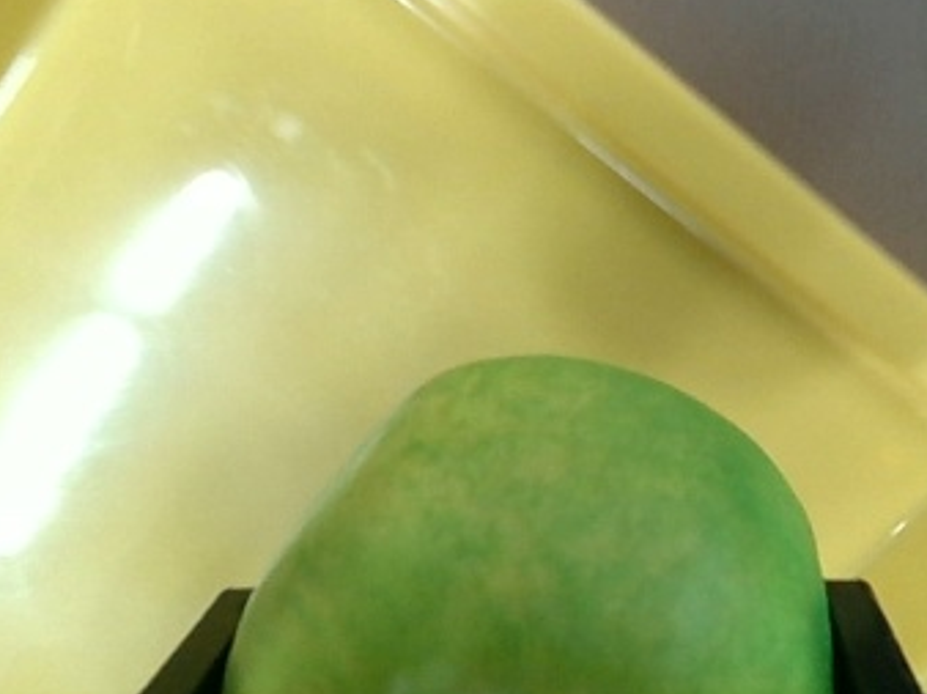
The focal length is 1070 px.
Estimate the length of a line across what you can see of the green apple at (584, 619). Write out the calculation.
True size ≈ 7.0 cm
Endpoints: (242, 619), (826, 619)
Size in the image = 826 - 242 = 584 px
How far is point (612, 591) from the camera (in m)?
0.114
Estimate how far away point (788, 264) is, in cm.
19.1
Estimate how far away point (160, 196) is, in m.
0.212
